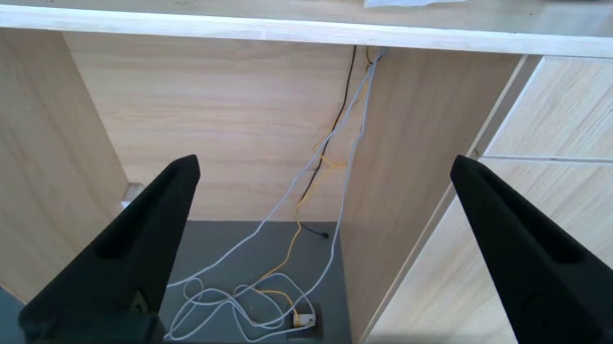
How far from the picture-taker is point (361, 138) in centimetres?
96.2

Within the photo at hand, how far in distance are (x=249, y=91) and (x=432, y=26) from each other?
2.223 feet

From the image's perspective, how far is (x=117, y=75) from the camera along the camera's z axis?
0.860 m

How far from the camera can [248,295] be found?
110.0 cm

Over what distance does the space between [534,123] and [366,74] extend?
1.693 ft

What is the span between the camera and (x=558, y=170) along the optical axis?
1.320 feet

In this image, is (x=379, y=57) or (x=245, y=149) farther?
(x=245, y=149)

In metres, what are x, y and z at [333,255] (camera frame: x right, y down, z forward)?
(0.099, 0.299, 1.199)

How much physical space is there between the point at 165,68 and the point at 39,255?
0.504 metres

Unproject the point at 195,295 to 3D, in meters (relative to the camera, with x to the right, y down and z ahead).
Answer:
(-0.361, 0.404, 1.094)

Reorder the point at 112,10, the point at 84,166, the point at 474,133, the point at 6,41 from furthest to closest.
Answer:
1. the point at 84,166
2. the point at 6,41
3. the point at 474,133
4. the point at 112,10

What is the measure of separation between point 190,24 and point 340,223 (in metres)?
1.048

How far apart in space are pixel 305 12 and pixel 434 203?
1.127 ft

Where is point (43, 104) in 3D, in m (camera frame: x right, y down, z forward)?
(-0.567, -0.145, 0.735)

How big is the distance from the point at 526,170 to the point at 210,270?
100.5 cm

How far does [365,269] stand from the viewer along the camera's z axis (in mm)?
894

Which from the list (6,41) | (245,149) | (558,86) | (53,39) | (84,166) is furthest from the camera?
(245,149)

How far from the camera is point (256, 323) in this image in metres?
1.045

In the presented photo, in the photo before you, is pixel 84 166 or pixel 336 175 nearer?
pixel 84 166

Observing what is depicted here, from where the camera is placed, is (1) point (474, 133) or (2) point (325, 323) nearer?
(1) point (474, 133)

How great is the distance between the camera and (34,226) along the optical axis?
2.330ft

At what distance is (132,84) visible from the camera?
87.7cm

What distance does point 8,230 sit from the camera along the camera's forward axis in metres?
0.650
